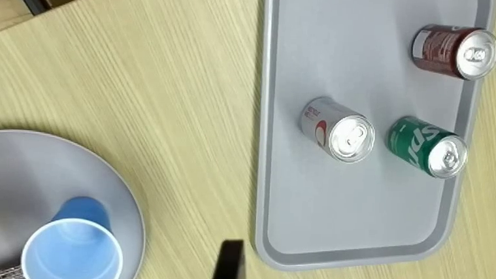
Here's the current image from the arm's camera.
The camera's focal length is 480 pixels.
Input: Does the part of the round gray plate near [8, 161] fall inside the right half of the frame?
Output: No
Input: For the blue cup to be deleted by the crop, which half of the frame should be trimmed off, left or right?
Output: Left
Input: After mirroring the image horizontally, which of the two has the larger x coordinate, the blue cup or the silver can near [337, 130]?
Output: The blue cup
